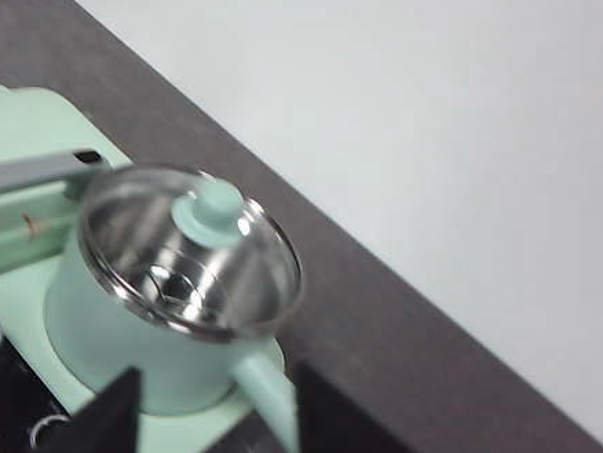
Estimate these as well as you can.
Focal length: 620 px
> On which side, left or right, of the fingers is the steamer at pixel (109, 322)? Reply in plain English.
Confirmed: left.
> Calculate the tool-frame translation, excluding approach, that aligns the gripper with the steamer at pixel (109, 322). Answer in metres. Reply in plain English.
It's 0.063 m left and 0.107 m down in the gripper's frame.
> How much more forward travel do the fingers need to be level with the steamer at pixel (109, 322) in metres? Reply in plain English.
Looks like 0.218 m.
